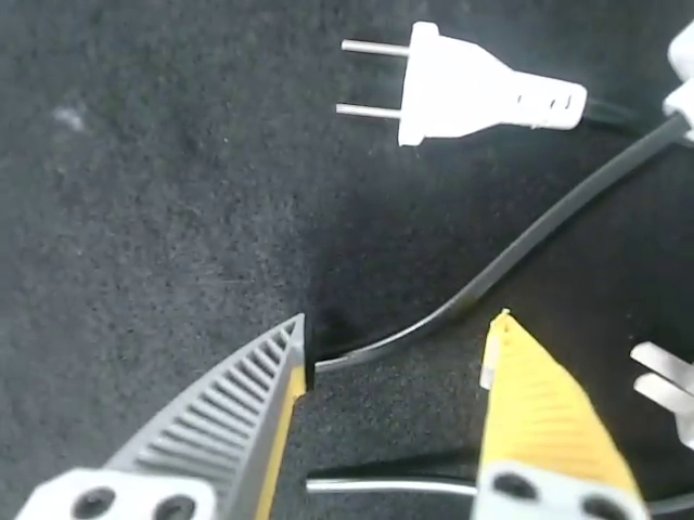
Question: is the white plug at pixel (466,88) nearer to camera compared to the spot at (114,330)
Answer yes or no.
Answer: yes

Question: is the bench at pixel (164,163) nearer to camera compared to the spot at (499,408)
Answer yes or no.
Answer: no

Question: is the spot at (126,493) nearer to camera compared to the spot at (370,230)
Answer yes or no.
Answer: yes

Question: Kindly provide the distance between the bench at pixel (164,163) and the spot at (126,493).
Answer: It's about 7.6 centimetres.

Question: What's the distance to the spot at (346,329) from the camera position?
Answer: About 12.8 centimetres.

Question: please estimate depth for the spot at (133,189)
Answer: Maybe 12.2 centimetres.

